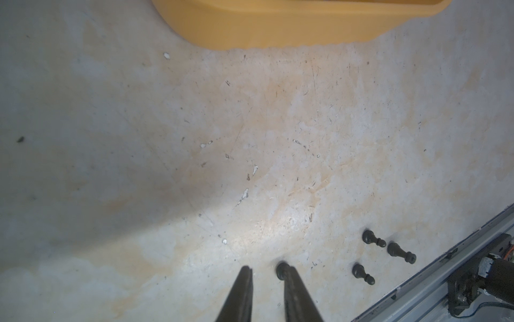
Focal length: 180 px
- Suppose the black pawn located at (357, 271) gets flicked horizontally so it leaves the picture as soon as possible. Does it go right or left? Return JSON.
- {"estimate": "right"}
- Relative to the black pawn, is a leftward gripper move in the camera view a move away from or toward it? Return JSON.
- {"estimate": "away from"}
